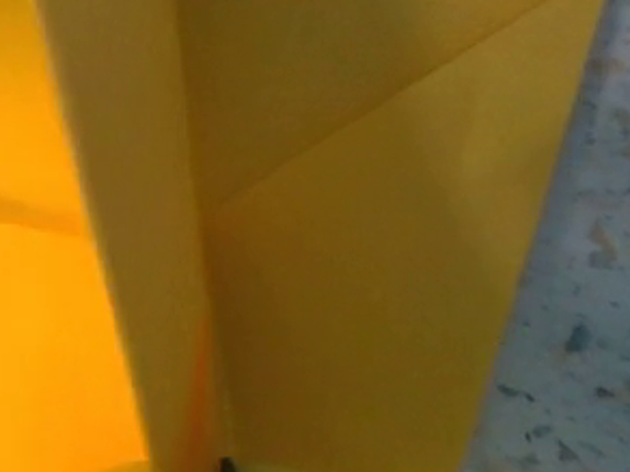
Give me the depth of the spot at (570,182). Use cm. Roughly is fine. 9 centimetres, roughly.
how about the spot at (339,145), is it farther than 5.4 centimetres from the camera yes
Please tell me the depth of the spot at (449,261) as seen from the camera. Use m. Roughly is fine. 0.09 metres.
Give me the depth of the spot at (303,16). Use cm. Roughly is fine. Maybe 9 centimetres.
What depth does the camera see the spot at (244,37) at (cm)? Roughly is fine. About 9 centimetres from the camera.
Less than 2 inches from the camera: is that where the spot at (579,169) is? no
